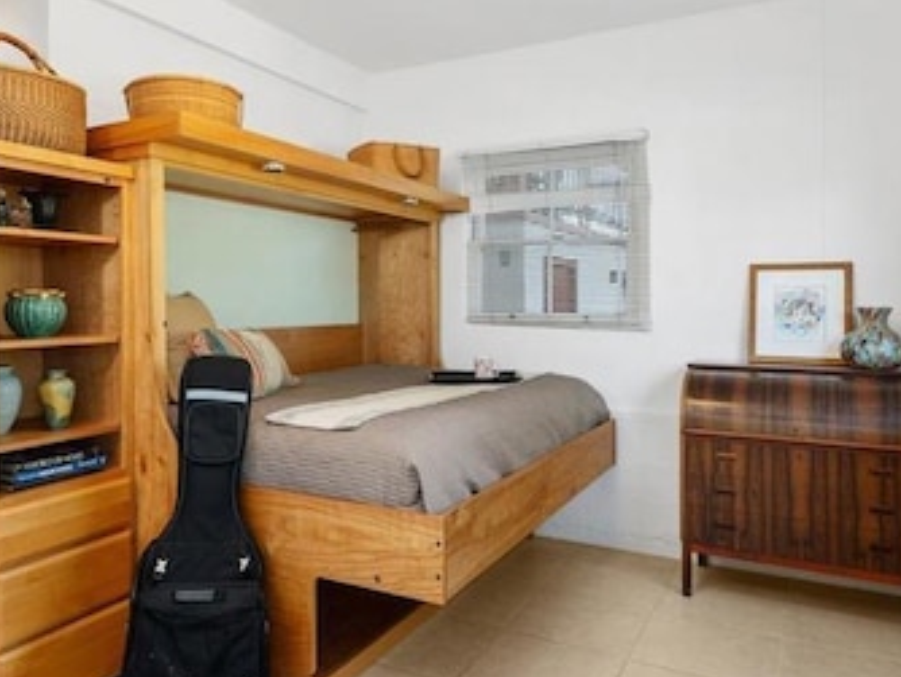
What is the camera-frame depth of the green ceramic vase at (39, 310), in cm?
222.7
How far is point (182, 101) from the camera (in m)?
2.396
